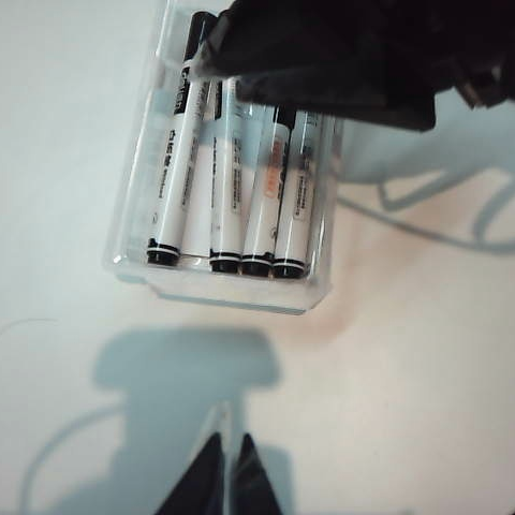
**Question:** Please say distance from gripper finger tip until the marker at 168,220.
[A] 51.5cm
[B] 8.9cm
[C] 28.7cm
[D] 16.0cm
**Answer:** [D] 16.0cm

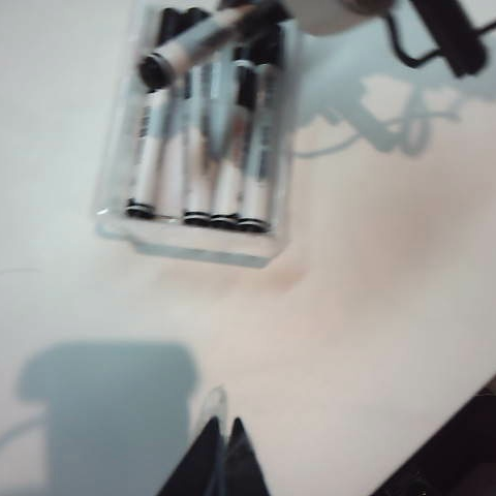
**Question:** Please say distance from gripper finger tip until the marker at 268,49.
[A] 25.8cm
[B] 56.1cm
[C] 11.9cm
[D] 122.0cm
**Answer:** [A] 25.8cm

